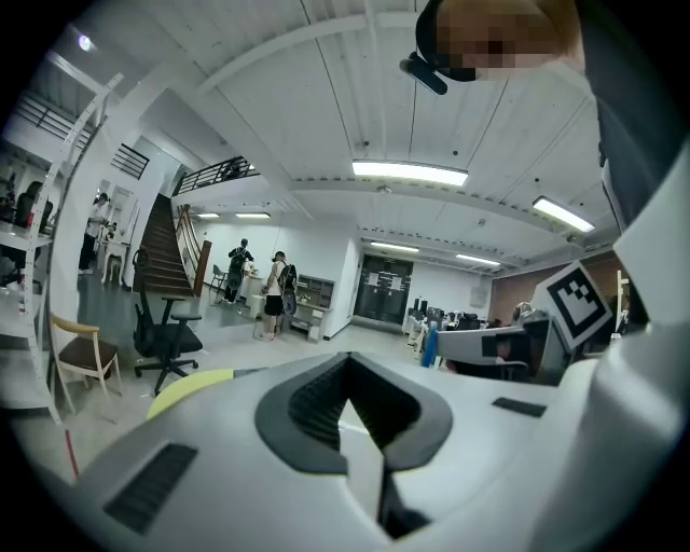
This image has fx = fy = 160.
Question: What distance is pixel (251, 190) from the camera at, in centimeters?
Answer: 269.0

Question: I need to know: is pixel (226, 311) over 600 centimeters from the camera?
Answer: No

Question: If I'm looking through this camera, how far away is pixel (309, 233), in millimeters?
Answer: 3568

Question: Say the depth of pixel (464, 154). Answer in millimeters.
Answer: 1237

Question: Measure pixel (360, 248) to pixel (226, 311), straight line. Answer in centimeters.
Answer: 356.0

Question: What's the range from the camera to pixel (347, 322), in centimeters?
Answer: 459.0

